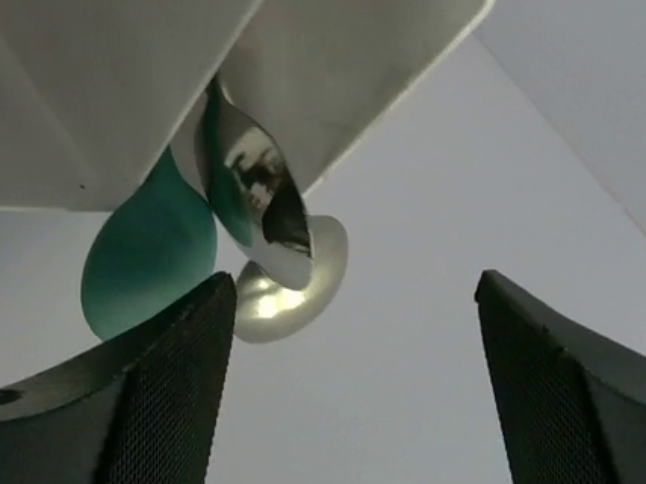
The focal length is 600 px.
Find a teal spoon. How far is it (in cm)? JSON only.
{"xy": [153, 250], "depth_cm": 14.7}
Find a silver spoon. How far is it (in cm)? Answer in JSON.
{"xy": [253, 194], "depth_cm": 15.0}
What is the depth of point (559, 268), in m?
0.49
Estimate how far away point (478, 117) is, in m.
0.52
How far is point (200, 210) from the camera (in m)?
0.16
